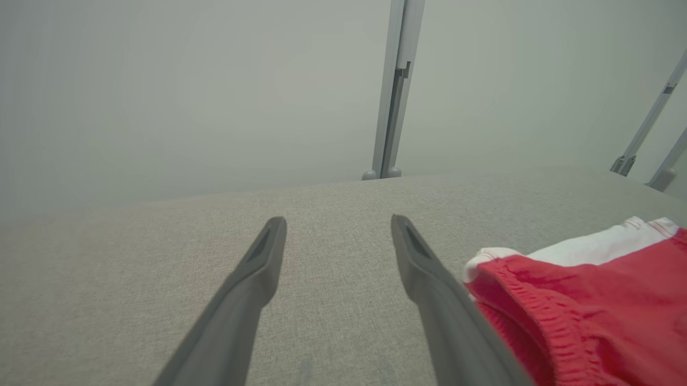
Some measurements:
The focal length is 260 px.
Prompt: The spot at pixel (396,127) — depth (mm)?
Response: ~675 mm.

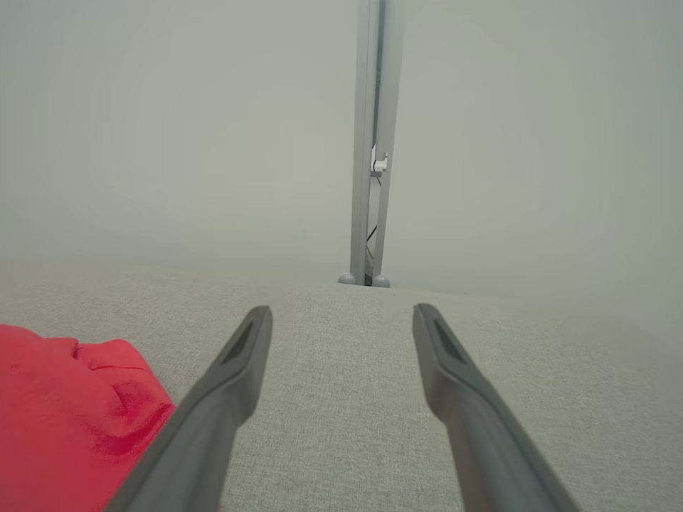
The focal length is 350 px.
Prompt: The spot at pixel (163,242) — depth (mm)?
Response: ~812 mm.

